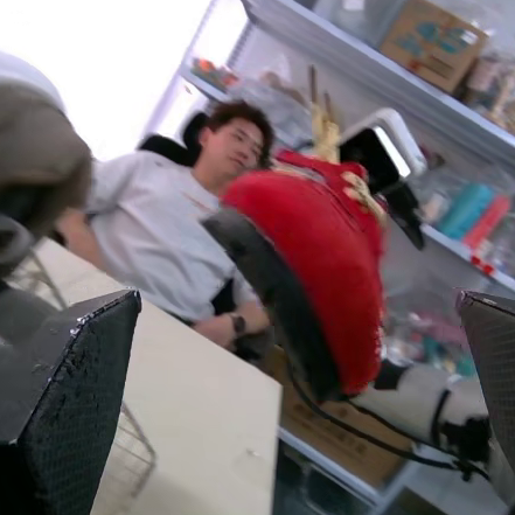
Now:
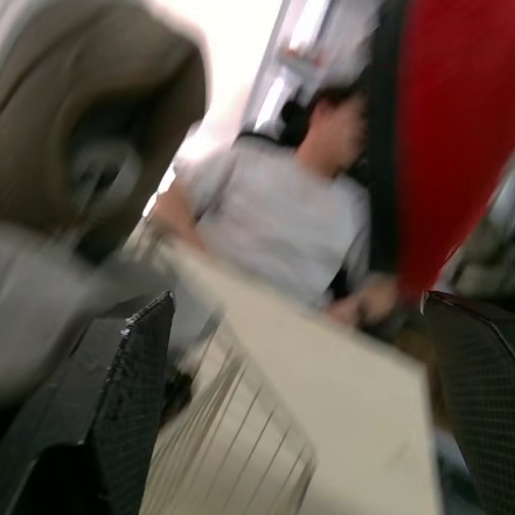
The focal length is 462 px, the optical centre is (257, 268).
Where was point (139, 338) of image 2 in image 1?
on the gripper
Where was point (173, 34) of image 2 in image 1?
[71, 144]
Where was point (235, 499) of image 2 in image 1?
hidden
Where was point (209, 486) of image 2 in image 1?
hidden
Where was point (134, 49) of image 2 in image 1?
[38, 154]
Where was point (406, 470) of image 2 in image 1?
[248, 472]
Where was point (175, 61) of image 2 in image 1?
[70, 164]
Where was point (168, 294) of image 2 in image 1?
on the gripper
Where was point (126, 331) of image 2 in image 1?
on the gripper
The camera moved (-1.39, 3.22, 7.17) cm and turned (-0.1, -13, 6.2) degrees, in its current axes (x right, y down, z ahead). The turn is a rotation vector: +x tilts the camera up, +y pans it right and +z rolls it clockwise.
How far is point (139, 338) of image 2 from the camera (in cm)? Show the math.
Same point in image 1: it moves with the camera, so can't triangulate
Estimated depth ≈ 7.7 cm
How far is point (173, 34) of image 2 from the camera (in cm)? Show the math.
Same point in image 1: (71, 144)
Lens distortion: small
Without the rotation = (71, 144) rotated by (0.1, 13, -6.2) degrees = (173, 165)
Shift in y = 165 - 34 = 131 px
Pixels from centre = 165 - 268 = -103 px
Depth = (focal length × move down - pixels from centre × move ahead) / shift = (462 × 3.22 - (-103) × 7.17) / 131 = (1487.64 - (-738.51)) / 131 = 2226.15 / 131 = 17.0 cm
